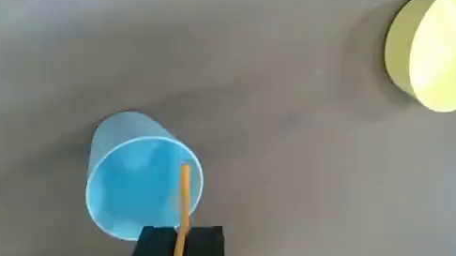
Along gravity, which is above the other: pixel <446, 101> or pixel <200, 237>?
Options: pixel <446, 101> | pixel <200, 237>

pixel <200, 237>

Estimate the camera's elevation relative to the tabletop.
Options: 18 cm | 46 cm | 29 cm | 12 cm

29 cm

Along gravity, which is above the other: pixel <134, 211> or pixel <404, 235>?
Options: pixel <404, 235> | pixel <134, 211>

pixel <134, 211>

